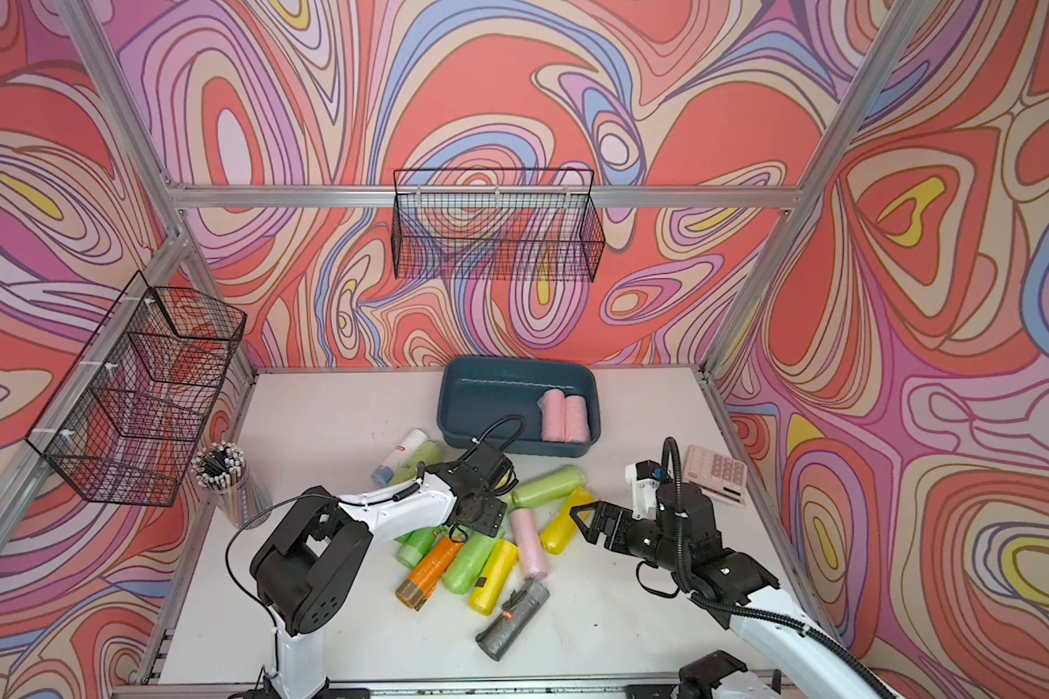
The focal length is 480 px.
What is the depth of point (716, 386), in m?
1.25
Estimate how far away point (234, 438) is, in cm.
114.8
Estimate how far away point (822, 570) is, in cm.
89.7
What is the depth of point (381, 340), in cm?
119.0
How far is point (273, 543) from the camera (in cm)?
51.1
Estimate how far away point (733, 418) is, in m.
1.18
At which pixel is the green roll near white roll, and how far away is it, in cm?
(427, 452), 100.0 cm
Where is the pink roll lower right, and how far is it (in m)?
(576, 426), 1.066 m
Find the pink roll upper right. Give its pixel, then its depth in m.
(552, 404), 1.096 m
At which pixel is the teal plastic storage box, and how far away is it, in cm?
(469, 387), 118.2 cm
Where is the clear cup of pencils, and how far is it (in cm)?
(222, 466), 87.1 cm
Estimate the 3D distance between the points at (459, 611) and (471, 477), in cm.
27.2
